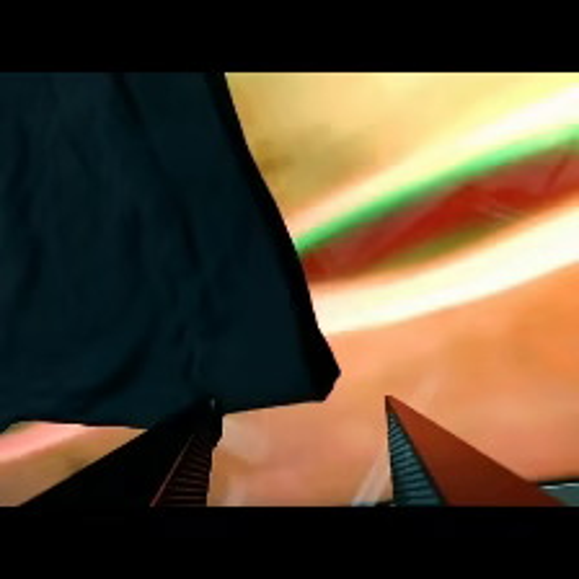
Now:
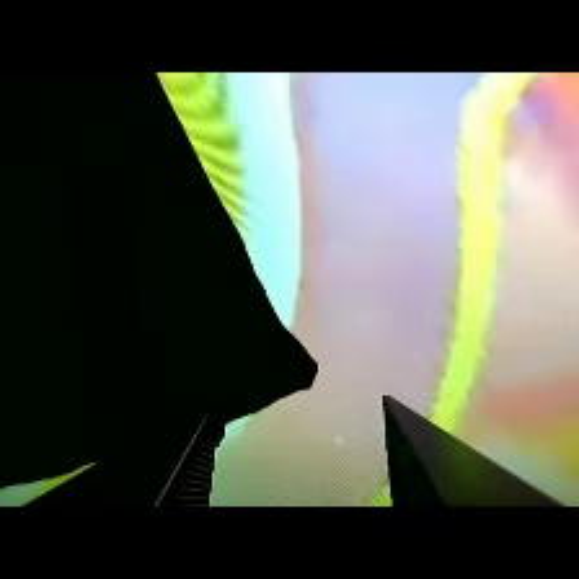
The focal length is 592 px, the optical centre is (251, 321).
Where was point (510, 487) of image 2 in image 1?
on the gripper
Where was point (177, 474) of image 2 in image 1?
on the gripper
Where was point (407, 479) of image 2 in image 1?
on the gripper
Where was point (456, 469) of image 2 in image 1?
on the gripper
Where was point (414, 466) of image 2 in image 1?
on the gripper
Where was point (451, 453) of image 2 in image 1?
on the gripper
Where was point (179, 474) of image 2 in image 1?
on the gripper
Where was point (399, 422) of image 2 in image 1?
on the gripper
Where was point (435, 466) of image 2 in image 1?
on the gripper
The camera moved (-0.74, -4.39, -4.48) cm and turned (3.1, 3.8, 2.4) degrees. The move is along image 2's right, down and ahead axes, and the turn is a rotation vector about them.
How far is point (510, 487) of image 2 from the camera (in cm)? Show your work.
In image 1: it moves with the camera, so can't triangulate
Depth by eye ≈ 11.2 cm
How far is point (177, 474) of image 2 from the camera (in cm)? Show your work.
In image 1: it moves with the camera, so can't triangulate
Depth by eye ≈ 12.0 cm
